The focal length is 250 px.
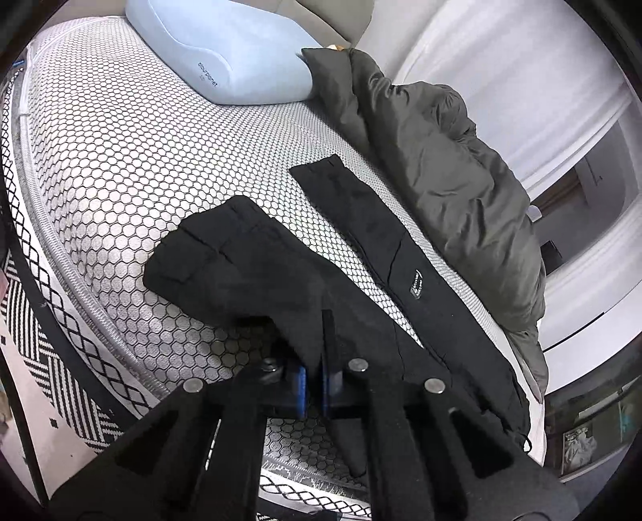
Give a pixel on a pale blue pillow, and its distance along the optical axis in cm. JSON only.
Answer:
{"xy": [225, 52], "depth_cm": 27.8}

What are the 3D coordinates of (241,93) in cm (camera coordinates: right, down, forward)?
(-12.1, -26.9, 33.6)

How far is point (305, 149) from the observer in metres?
0.401

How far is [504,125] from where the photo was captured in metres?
1.288

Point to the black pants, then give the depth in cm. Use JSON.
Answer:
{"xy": [365, 255], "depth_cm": 31.7}

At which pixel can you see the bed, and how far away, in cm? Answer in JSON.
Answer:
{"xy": [120, 168], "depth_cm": 15.5}

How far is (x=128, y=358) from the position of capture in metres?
0.109

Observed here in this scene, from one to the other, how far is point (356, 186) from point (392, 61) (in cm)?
178.2

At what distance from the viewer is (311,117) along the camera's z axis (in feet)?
1.755

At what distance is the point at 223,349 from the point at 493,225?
27.31 inches

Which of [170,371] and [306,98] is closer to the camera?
[170,371]

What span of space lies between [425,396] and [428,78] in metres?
2.076

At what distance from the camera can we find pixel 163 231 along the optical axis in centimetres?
16.4

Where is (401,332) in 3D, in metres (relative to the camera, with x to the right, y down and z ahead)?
(0.102, 0.092, 0.263)

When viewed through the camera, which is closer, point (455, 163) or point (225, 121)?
point (225, 121)

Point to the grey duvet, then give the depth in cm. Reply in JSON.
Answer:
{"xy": [462, 168], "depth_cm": 57.6}

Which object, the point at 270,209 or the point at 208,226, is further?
the point at 270,209

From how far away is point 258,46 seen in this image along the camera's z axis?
330mm

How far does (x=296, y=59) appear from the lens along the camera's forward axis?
1.378 feet

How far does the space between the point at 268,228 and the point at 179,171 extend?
0.106 meters

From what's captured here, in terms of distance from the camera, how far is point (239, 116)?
1.073ft
